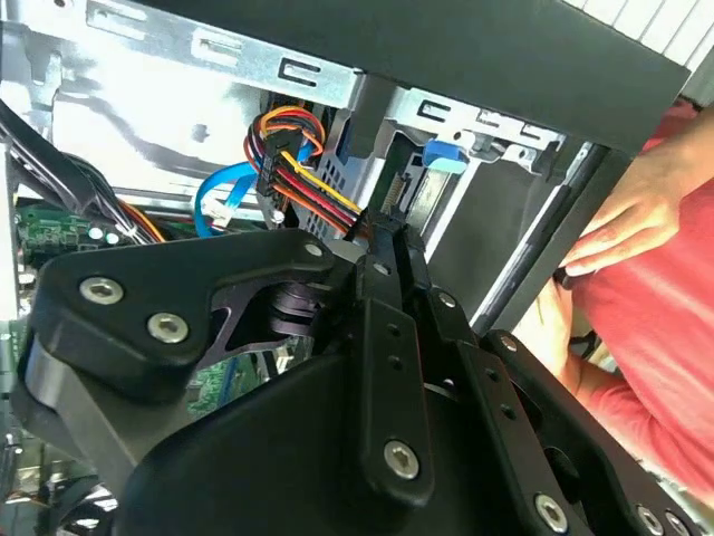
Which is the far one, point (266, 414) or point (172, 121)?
point (172, 121)

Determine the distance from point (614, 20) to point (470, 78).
0.310 m

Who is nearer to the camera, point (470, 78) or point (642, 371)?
point (470, 78)

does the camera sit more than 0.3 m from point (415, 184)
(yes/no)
no

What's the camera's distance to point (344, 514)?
0.062 m

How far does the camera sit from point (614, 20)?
0.352 m

